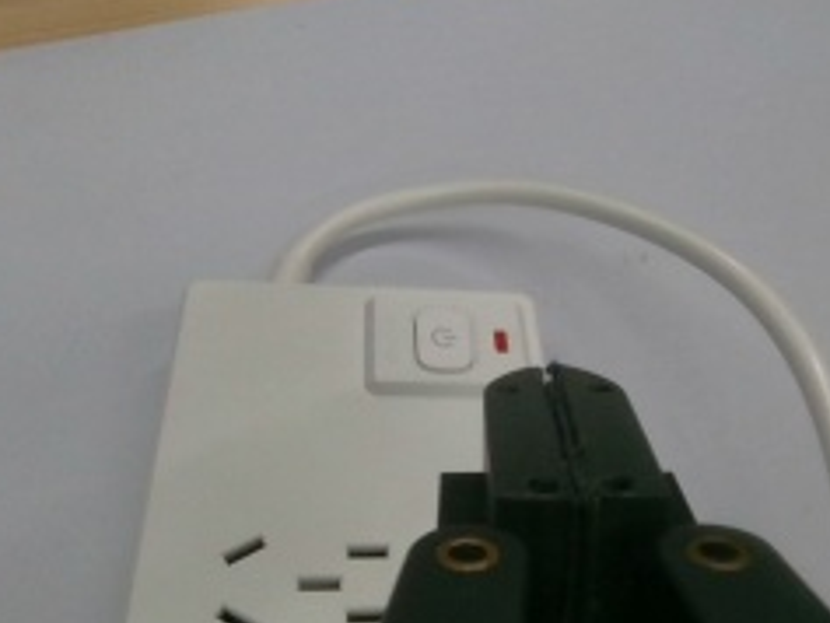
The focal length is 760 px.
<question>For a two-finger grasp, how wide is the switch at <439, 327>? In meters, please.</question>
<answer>0.014 m</answer>
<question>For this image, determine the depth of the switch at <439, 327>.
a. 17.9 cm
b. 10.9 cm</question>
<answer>a</answer>
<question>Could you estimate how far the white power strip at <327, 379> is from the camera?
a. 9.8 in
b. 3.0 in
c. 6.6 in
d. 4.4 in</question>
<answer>c</answer>
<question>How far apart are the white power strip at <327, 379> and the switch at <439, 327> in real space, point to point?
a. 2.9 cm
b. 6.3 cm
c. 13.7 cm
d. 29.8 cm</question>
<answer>a</answer>
